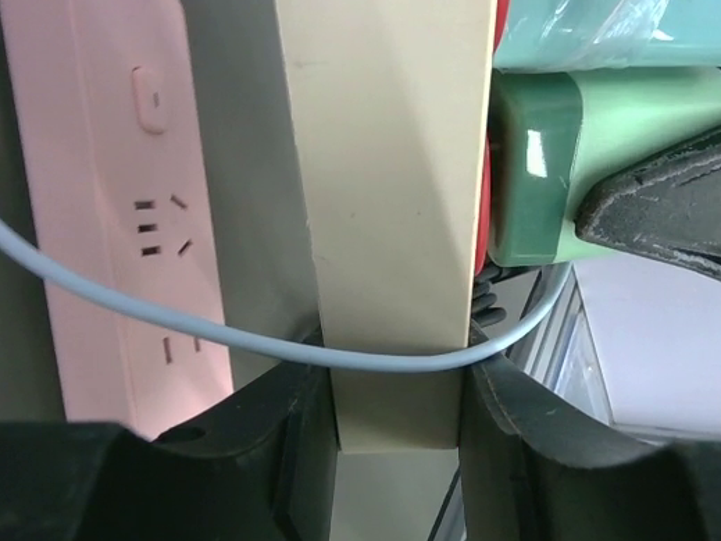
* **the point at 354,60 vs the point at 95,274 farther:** the point at 95,274
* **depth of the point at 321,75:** 8 centimeters
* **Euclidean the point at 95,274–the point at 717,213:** 15 centimeters
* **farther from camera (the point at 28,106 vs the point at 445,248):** the point at 28,106
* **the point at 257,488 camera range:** 6 centimeters
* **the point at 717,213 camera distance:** 10 centimeters
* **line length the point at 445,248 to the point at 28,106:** 11 centimeters
